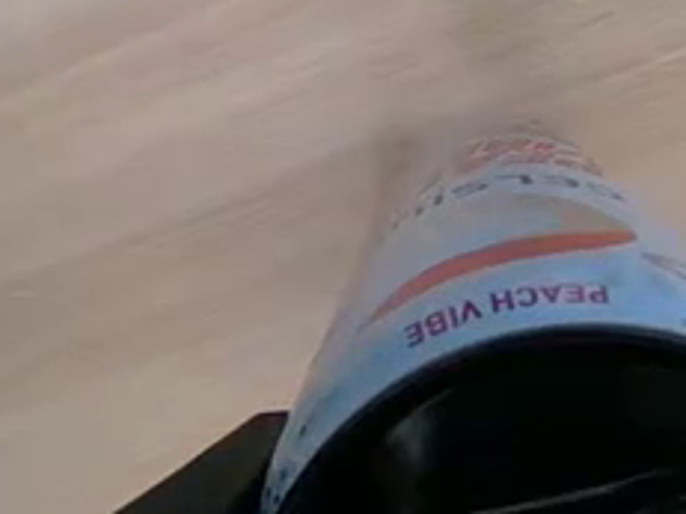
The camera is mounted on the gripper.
Has pixel (408, 450) got more than 0.033 m of space between it and the camera?
[A] No
[B] Yes
[B] Yes

In this picture, how far from the camera is pixel (87, 248)?
[A] 0.491 m
[B] 0.253 m
[B] 0.253 m

How far off is pixel (123, 31) from whoever took this picture?
[A] 0.088 m
[B] 0.145 m
[C] 0.238 m
[C] 0.238 m

the depth at pixel (684, 420)?
[A] 0.072 m
[B] 0.156 m
[A] 0.072 m

